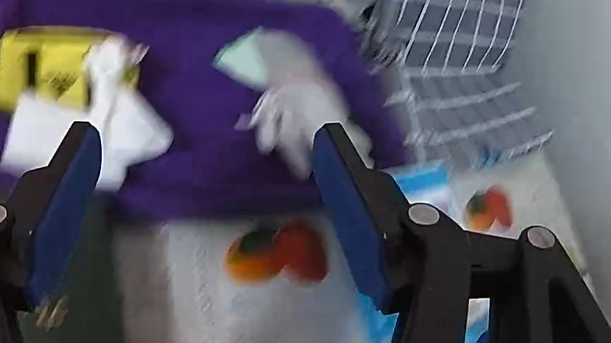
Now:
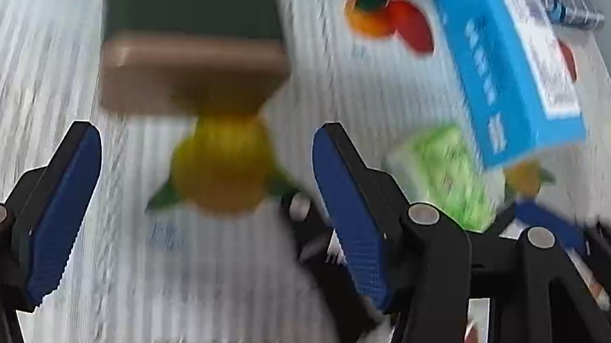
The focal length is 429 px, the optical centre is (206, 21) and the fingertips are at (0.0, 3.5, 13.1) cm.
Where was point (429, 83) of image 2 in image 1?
[317, 310]
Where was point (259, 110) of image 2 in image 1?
out of view
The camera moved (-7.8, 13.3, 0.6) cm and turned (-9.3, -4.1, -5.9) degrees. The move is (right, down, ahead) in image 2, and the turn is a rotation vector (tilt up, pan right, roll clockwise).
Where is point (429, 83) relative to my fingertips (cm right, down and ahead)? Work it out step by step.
In image 1: (317, 310)
Lens distortion: too large to triangulate
Depth by eye ≈ 27.6 cm
Right of the camera ≈ 16.0 cm
Down from the camera ≈ 4.4 cm
Offset = (right, down, depth) − fingertips = (16.0, 4.4, 27.6) − (0.0, 3.5, 13.1) = (16.0, 0.9, 14.5) cm
Would the fingertips close on that exact spot? no
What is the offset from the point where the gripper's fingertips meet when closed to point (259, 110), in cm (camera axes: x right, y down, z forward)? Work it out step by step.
In image 1: out of view, so can't triangulate
Depth by eye ≈ 23.0 cm
Right of the camera = (x − centre x) × depth ÷ focal length = (259 − 206) × 23.0 ÷ 429 = 2.8 cm
Down from the camera = (y − centre y) × depth ÷ focal length = (110 − 21) × 23.0 ÷ 429 = 4.8 cm
Offset = (right, down, depth) − fingertips = (2.8, 4.8, 23.0) − (0.0, 3.5, 13.1) = (2.8, 1.3, 9.9) cm
Would the fingertips close on that exact spot? no
